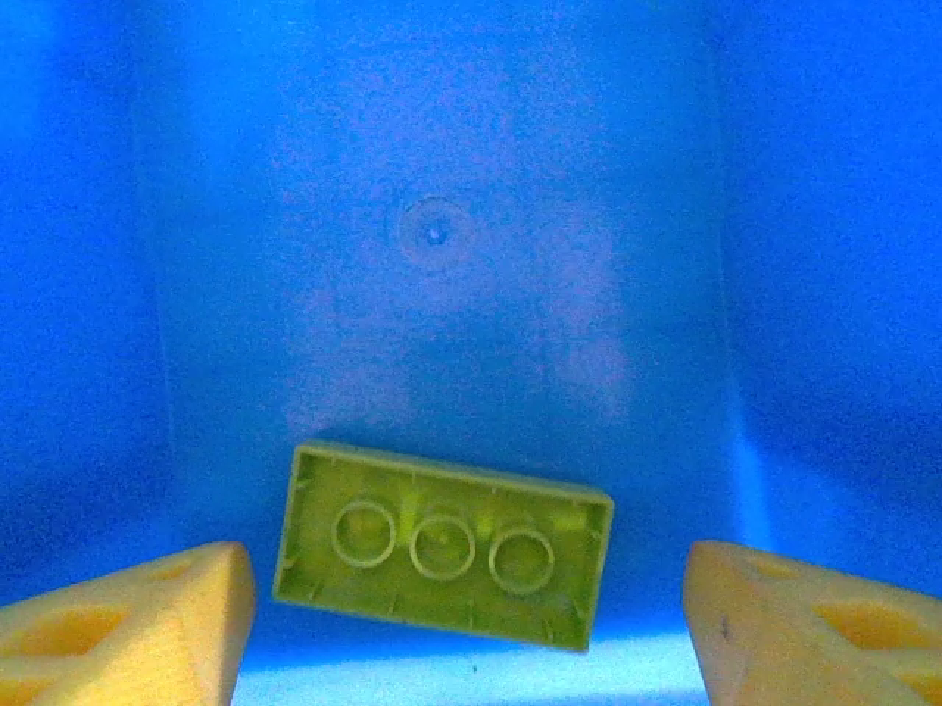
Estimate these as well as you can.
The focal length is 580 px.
[request] my fingertips and the lime-green lego: how far apart, in centimetres?
[reply] 1.8 cm
